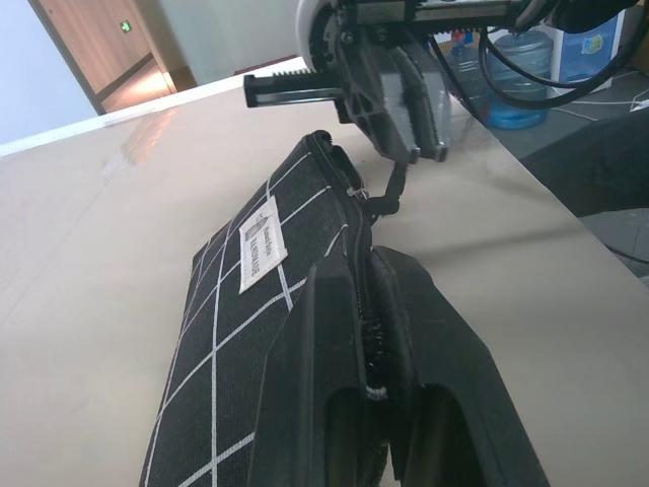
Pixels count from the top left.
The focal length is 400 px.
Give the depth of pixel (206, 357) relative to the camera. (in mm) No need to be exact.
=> 146 mm
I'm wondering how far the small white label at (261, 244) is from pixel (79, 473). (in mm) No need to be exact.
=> 140 mm
